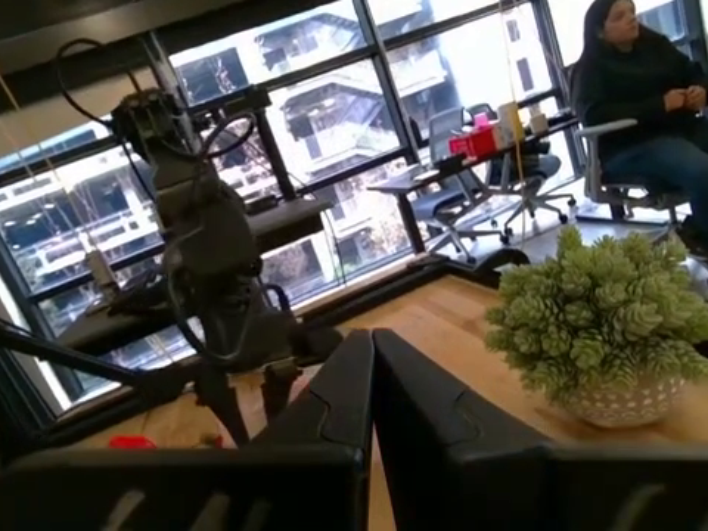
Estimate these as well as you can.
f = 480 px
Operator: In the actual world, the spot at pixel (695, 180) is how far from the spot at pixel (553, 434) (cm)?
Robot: ~227 centimeters
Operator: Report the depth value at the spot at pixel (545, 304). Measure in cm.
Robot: ~34 centimeters
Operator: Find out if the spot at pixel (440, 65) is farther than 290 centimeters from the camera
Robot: yep
